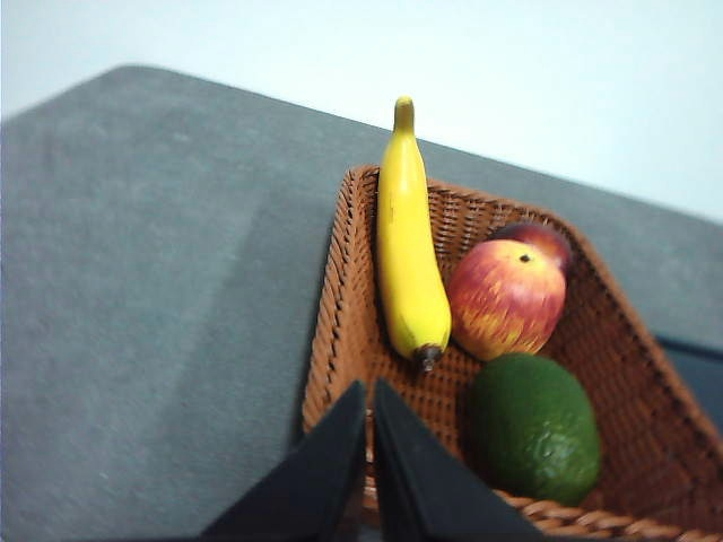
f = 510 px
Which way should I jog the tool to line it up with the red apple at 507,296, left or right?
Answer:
Right
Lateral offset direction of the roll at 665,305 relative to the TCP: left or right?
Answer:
Not in this picture
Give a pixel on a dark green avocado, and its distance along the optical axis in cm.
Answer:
533,425, 22.3 centimeters
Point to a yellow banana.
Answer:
409,250
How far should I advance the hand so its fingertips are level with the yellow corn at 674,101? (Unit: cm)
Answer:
Not in this picture
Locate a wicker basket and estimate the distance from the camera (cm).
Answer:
340,283, 26.3 centimeters
